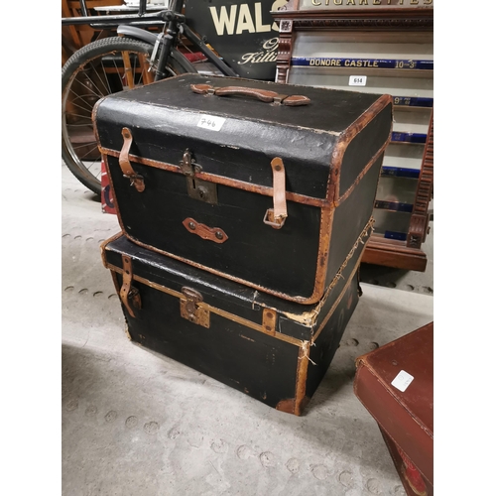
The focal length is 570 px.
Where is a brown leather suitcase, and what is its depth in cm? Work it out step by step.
Pixel: (402, 404)
Opposite edges: (394, 342), (416, 493)
Size in pixels = √((416 − 394)² + (493 − 342)²) = 153 px
Real size ≈ 28.3 cm
Distance from the camera = focal length × real size ÷ size in pixels = 570 × 28.3 ÷ 153 = 105.4 cm
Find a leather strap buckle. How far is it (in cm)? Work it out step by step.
Pixel: (278, 196)
Opposite edges: (276, 228), (279, 157)
Size in pixels = √((279 − 276)² + (228 − 157)²) = 71 px
Real size ≈ 12.0 cm
Distance from the camera = focal length × real size ÷ size in pixels = 570 × 12.0 ÷ 71 = 96.3 cm
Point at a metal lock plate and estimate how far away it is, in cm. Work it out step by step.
Pixel: (196, 184)
Opposite edges: (183, 154), (211, 203)
Size in pixels = √((211 − 183)² + (203 − 154)²) = 56 px
Real size ≈ 10.7 cm
Distance from the camera = focal length × real size ÷ size in pixels = 570 × 10.7 ÷ 56 = 108.9 cm
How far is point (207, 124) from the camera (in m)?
1.017
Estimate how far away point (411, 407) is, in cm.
100.7
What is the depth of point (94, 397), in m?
1.255
